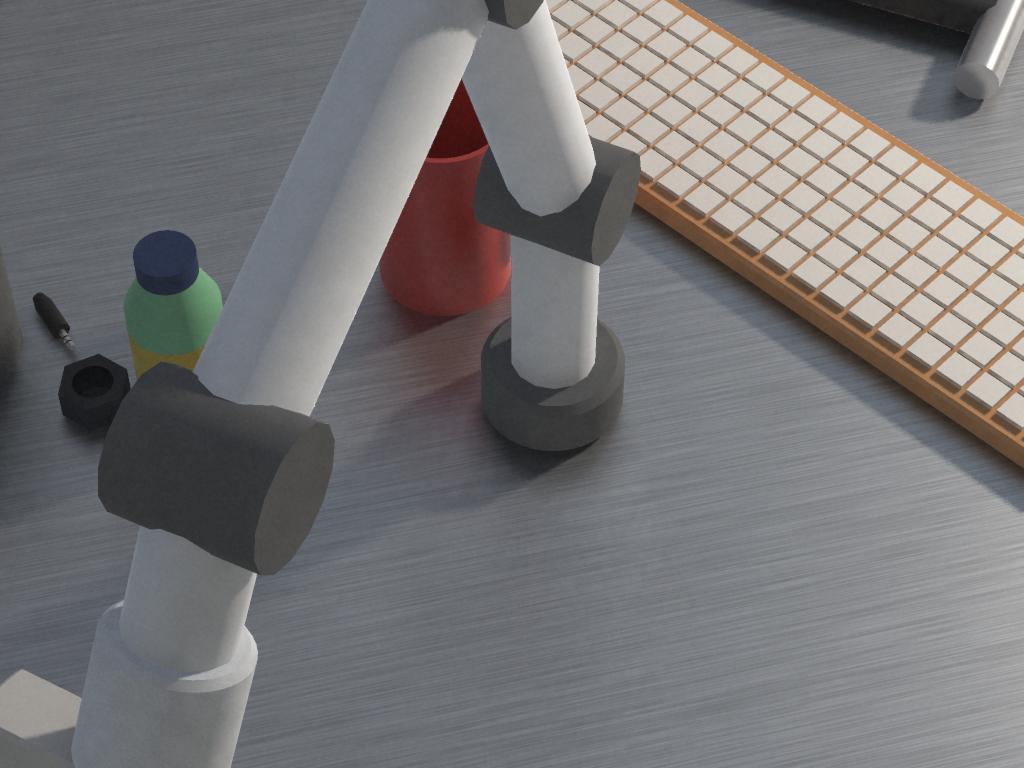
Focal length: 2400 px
The distance from the camera to the nut seen at (x=89, y=378) is 1.23 metres.
Of the keyboard seen at (x=811, y=204) and the spot at pixel (x=291, y=542), the one nearer the lens is the spot at pixel (x=291, y=542).
In the real scene, the spot at pixel (x=248, y=499) and the nut seen at (x=89, y=378) are separated by 0.47 metres, point to point.
In camera coordinates, the plug seen at (x=52, y=318) has a depth of 1.25 metres.
Taking depth into account, the spot at pixel (x=291, y=542) and the spot at pixel (x=13, y=445) are 0.43 metres apart.
